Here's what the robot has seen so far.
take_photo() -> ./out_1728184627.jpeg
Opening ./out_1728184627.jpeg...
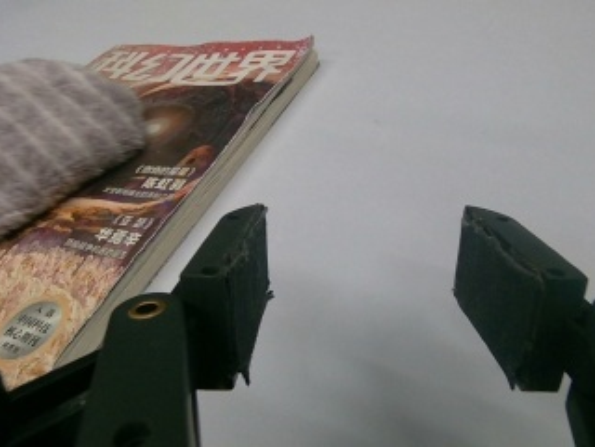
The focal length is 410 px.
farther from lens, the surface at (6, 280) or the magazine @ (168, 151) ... the magazine @ (168, 151)
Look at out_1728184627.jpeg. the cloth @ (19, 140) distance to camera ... 195 mm
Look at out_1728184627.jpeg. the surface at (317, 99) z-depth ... 248 mm
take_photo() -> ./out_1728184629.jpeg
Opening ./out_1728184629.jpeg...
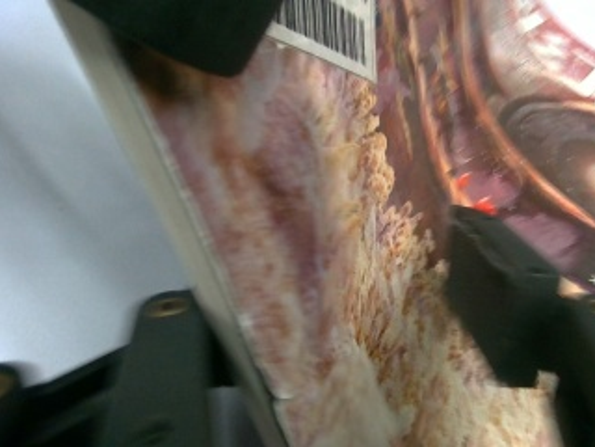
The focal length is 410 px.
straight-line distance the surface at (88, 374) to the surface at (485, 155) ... 128 mm
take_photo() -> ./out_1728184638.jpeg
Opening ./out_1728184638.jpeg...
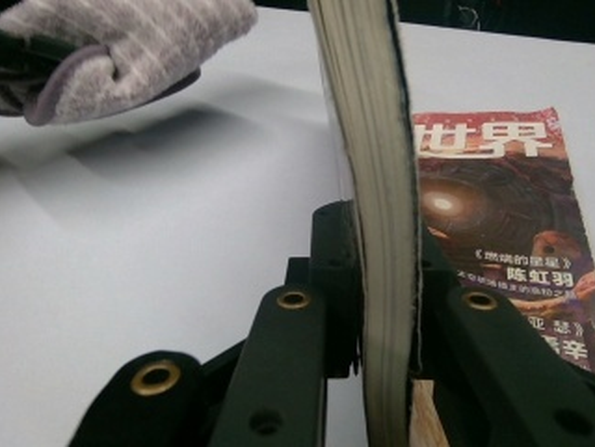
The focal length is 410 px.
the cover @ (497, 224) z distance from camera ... 187 mm
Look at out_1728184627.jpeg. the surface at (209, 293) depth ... 74 mm
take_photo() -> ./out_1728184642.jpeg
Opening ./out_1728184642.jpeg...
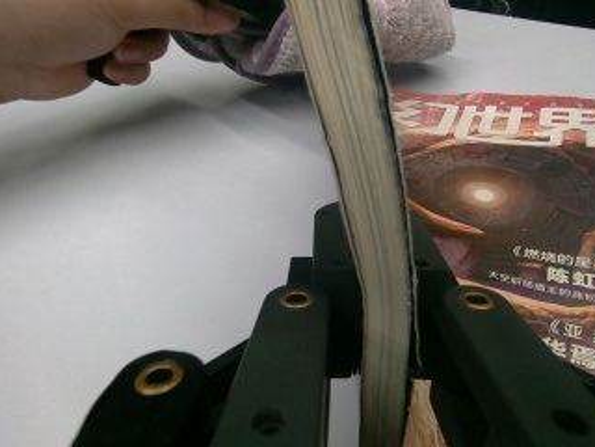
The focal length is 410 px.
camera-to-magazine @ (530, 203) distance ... 176 mm
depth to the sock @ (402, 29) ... 267 mm
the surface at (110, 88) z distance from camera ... 353 mm
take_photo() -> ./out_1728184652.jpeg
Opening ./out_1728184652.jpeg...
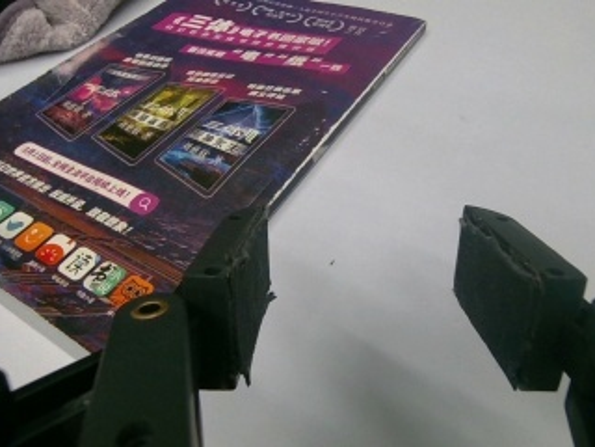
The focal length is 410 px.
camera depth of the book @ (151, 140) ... 208 mm
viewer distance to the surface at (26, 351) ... 150 mm
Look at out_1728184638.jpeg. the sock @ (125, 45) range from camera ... 253 mm
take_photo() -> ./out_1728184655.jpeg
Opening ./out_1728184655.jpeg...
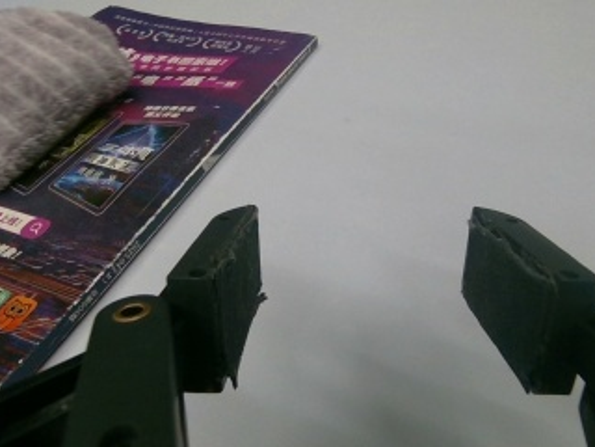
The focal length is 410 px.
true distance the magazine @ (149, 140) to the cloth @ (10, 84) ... 67 mm
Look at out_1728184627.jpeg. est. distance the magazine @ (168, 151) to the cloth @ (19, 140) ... 64 mm
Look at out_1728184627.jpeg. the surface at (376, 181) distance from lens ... 189 mm
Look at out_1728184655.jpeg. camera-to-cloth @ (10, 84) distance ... 207 mm
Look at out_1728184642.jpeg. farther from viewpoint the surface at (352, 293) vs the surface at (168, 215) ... the surface at (168, 215)
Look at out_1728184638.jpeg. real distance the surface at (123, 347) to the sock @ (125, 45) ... 178 mm
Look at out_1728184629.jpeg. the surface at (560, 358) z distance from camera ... 62 mm
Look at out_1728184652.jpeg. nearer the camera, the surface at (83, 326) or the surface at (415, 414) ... the surface at (415, 414)
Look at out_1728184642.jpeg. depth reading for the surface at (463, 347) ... 62 mm
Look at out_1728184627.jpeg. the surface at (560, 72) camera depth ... 227 mm
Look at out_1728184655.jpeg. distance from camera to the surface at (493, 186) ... 173 mm
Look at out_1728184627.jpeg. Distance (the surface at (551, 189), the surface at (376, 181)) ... 77 mm
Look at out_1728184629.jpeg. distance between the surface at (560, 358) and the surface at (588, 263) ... 80 mm
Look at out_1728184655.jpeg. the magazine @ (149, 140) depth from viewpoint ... 220 mm
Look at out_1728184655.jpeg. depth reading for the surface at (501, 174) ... 177 mm
